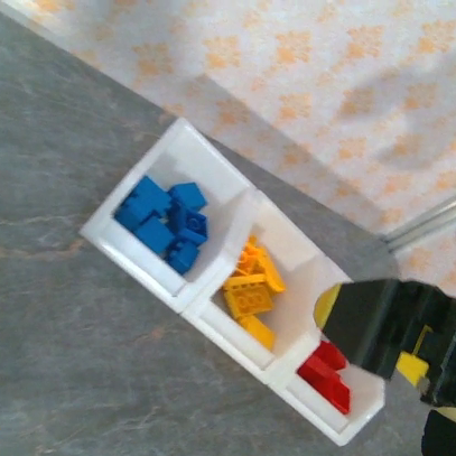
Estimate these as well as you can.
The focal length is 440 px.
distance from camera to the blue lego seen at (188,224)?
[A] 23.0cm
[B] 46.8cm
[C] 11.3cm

B

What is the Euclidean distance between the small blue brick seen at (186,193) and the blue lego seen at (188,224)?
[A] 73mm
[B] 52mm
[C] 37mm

B

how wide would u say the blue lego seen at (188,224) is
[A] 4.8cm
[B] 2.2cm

A

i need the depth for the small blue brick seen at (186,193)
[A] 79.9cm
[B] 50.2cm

B

